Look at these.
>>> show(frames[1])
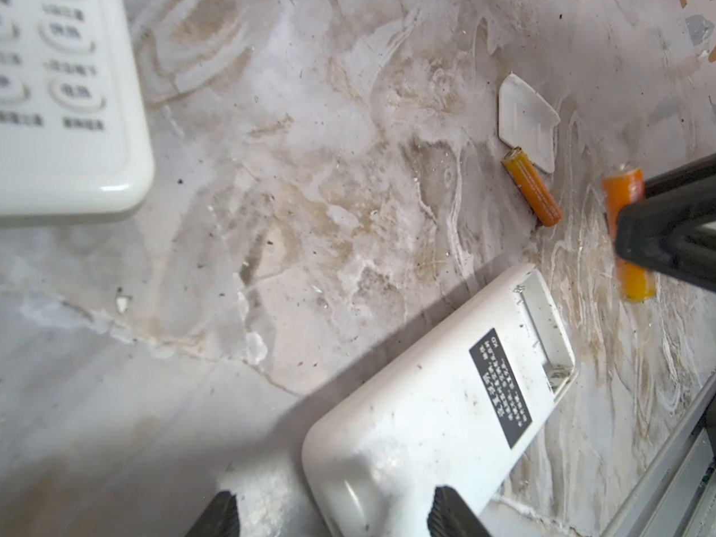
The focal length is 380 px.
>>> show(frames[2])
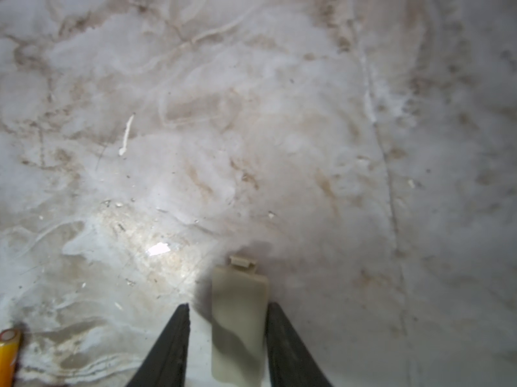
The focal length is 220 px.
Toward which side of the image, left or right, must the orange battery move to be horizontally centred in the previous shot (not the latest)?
left
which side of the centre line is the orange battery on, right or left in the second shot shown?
left
